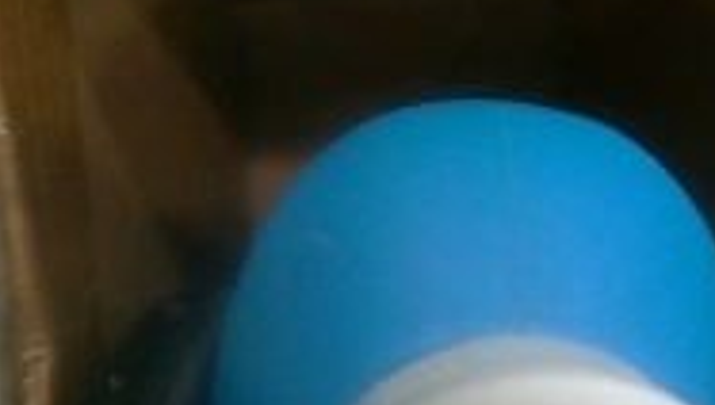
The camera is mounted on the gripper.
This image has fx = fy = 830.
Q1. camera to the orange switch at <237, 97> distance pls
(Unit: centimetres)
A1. Not in frame

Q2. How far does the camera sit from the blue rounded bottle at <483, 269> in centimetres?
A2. 7.4

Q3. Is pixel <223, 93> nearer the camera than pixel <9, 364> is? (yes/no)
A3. No

